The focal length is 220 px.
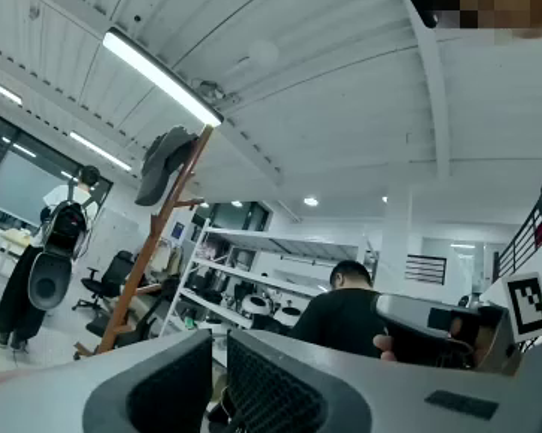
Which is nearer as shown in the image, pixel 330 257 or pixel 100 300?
pixel 330 257

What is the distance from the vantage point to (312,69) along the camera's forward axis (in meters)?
1.609

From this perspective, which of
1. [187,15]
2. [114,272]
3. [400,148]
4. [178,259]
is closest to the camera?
[187,15]

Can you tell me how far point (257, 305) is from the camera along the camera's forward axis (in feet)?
7.676

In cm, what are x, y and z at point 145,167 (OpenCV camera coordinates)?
(-36.0, -14.7, 58.4)

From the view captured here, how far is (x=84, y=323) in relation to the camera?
2.181 metres

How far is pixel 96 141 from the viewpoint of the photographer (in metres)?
3.355

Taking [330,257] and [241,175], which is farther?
[241,175]

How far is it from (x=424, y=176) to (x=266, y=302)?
6.780 feet

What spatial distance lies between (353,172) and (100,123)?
3.737 metres

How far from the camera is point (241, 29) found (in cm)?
137.9

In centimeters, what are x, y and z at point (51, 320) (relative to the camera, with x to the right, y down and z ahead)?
(-257.9, 129.1, 176.6)

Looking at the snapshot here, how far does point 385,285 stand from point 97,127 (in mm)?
4293

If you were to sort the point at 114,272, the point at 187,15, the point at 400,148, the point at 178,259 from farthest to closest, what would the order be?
the point at 178,259, the point at 114,272, the point at 400,148, the point at 187,15

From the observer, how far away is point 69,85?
207.6 cm

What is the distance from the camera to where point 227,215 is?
18.771 ft

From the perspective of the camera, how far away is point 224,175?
360.6 centimetres

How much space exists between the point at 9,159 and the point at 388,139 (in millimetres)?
6340

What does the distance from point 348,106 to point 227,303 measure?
2.312 metres

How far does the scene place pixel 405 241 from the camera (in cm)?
198.4

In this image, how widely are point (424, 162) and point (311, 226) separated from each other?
296.4cm

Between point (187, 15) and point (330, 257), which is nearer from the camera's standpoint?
point (187, 15)

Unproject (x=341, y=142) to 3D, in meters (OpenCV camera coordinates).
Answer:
(0.731, -0.748, 2.295)
